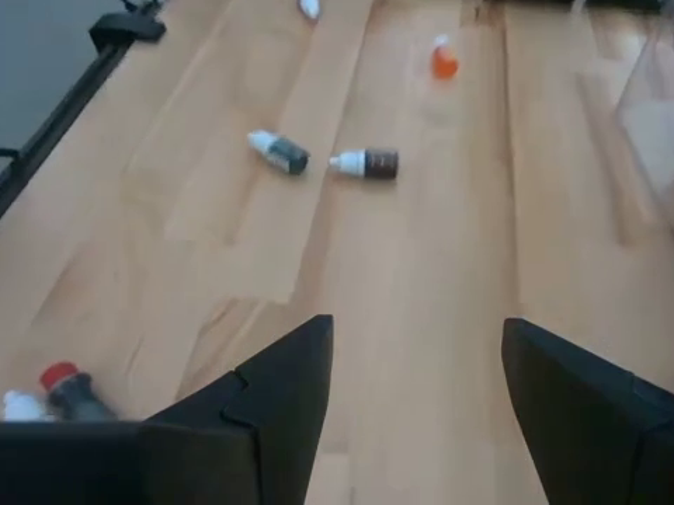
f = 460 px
Are my finger tips less than 10 cm off from the small grey-labelled bottle located at x=282, y=153? Answer in JSON.
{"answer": false}
